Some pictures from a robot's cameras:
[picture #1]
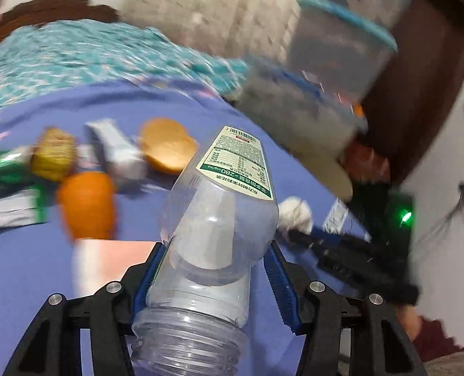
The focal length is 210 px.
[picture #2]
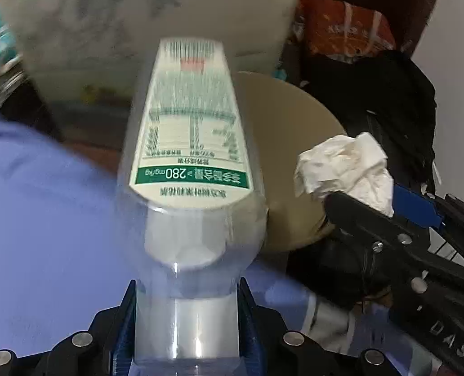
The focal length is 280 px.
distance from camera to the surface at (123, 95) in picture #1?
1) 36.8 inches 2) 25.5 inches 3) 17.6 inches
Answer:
3)
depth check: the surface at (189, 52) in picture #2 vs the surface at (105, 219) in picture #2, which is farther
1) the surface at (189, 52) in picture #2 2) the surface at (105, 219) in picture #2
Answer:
2)
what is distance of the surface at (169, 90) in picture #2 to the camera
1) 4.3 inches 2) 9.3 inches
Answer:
1)
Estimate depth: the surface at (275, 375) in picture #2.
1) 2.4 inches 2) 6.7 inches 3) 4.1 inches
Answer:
1)
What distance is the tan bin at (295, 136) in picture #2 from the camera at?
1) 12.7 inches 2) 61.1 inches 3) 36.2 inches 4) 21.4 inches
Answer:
1)
